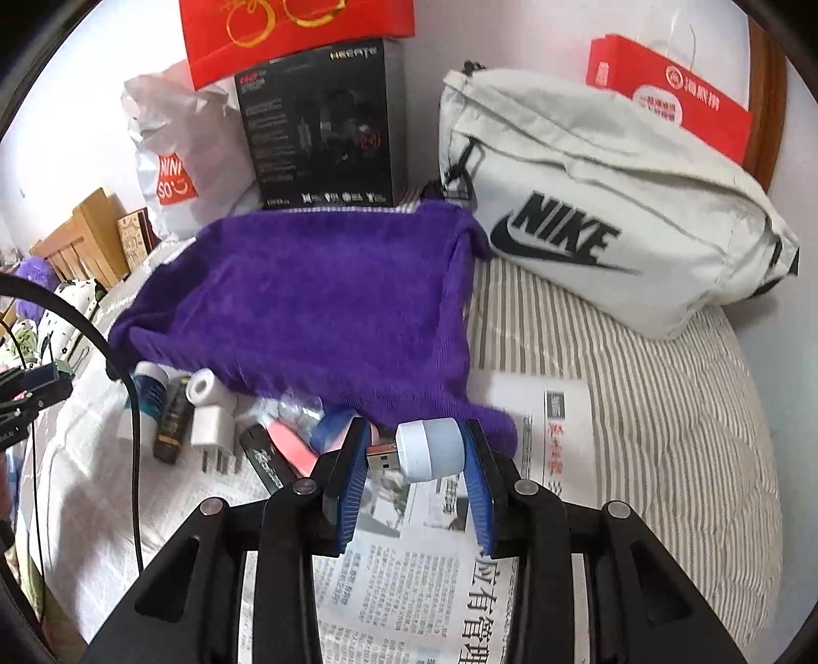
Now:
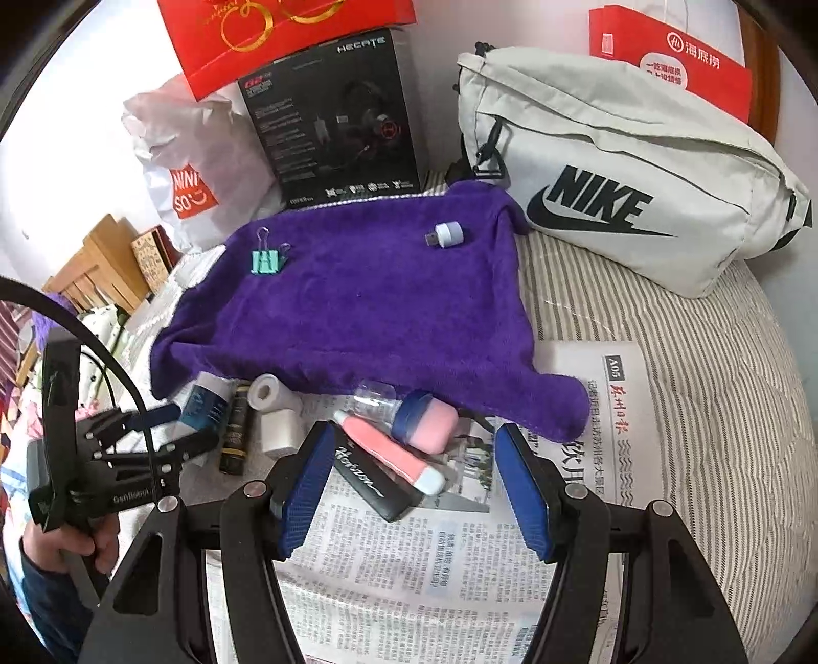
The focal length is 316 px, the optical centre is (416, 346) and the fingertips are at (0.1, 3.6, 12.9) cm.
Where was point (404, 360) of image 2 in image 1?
[333, 371]
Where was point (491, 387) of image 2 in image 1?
[412, 410]
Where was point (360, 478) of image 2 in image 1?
[276, 484]
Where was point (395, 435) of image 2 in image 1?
[313, 446]
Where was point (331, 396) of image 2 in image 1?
[264, 399]
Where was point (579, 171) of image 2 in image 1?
[546, 199]
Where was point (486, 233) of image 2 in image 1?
[444, 254]
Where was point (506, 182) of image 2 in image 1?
[473, 205]
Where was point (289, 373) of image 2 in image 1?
[227, 371]
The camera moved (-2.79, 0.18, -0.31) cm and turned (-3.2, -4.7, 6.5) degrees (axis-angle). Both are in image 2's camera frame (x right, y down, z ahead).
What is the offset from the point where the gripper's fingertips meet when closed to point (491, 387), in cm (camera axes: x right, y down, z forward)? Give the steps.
Same point in image 1: (412, 410)
Lens distortion: small
With the camera's turn undone = (412, 410) rotated by (3.2, 4.7, -6.5) degrees = (444, 391)
Parallax in x = 444 − 491 = -47 px
Pixels from centre = 444 − 416 = 28 px
Depth = (focal length × move right − pixels from centre × move ahead) ÷ parallax = (316 × (-2.79) − 28 × (-0.31)) ÷ (-47) = (-881.64 − (-8.68)) ÷ (-47) = -872.96 ÷ (-47) = 18.6 cm
Right of the camera = (x − centre x) × depth ÷ focal length = (491 − 416) × 18.6 ÷ 316 = 4.4 cm
Down from the camera = (y − centre y) × depth ÷ focal length = (387 − 346) × 18.6 ÷ 316 = 2.4 cm
From the fingertips = (right, down, depth) − fingertips = (4.4, 2.4, 18.6) − (0.1, 3.6, 12.9) = (4.3, -1.2, 5.7) cm
Between the fingers? no
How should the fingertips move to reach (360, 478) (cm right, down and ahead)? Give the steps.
Same point in image 1: (276, 484)
Lens distortion: too large to triangulate
Depth by eye ≈ 17.8 cm
Right of the camera ≈ -3.4 cm
Down from the camera ≈ 8.1 cm
From the fingertips = (right, down, depth) − fingertips = (-3.4, 8.1, 17.8) − (0.1, 3.6, 12.9) = (-3.5, 4.5, 4.9) cm
Between the fingers? no
